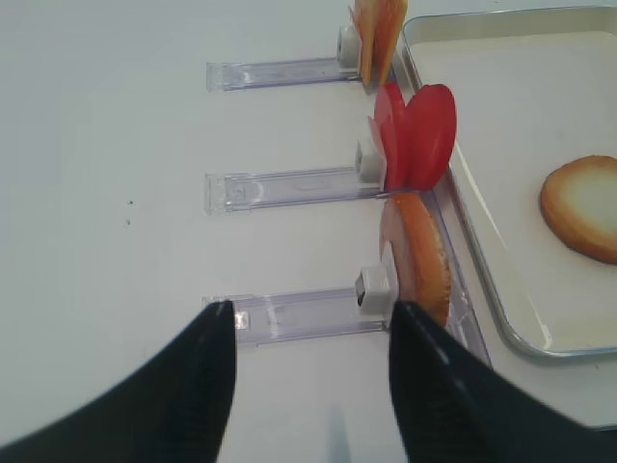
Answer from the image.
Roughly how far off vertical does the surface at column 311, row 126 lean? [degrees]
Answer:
90
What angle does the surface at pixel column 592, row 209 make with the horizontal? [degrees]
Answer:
14
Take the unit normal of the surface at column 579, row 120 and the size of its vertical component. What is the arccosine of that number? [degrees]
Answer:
1
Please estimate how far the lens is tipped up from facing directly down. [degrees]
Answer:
33
